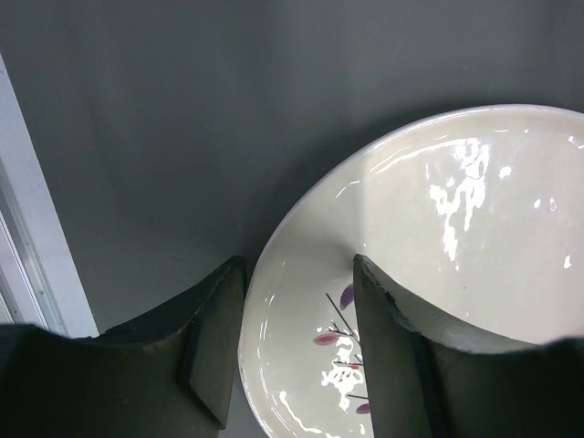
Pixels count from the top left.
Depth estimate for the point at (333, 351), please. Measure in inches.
6.5 in.
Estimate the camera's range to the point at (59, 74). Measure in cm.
12.2 cm.
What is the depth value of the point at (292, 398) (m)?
0.172 m.
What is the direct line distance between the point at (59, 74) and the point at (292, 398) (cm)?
16.6 cm.
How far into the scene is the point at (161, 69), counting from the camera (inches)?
4.9 in.
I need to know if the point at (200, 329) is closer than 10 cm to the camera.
Yes.
